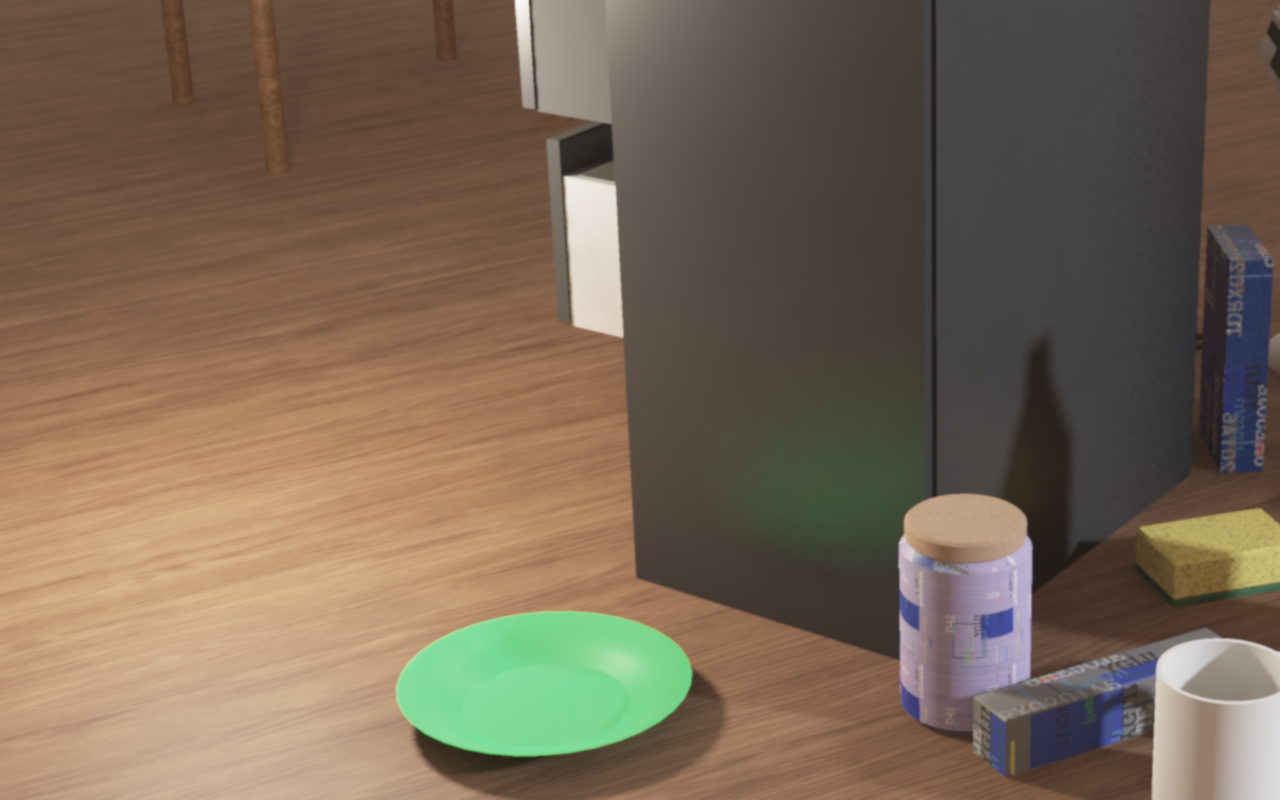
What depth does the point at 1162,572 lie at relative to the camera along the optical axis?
180.8 centimetres

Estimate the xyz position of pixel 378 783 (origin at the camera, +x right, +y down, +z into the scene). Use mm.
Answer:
(-173, 254, 1623)

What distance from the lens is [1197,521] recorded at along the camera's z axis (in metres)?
1.85

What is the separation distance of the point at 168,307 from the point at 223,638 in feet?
2.49

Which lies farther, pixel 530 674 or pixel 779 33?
pixel 530 674

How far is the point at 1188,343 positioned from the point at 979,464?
1.049 ft

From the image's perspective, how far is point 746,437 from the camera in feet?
5.80

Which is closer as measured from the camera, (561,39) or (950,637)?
(950,637)

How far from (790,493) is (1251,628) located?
13.63 inches

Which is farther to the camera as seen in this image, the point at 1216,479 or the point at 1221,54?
the point at 1221,54

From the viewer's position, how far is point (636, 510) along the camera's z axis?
1.86 meters

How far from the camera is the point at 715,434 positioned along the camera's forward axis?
1786 mm

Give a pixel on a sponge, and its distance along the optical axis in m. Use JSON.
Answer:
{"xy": [1210, 557], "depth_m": 1.792}

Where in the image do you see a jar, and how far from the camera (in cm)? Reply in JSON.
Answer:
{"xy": [962, 606], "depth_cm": 160.3}

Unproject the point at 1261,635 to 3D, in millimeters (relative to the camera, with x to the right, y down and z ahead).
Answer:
(445, 168, 1754)

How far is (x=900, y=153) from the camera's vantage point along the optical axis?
160.1cm

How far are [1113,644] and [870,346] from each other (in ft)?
0.95

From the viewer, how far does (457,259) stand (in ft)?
8.57

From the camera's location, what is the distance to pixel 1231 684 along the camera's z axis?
1.56m
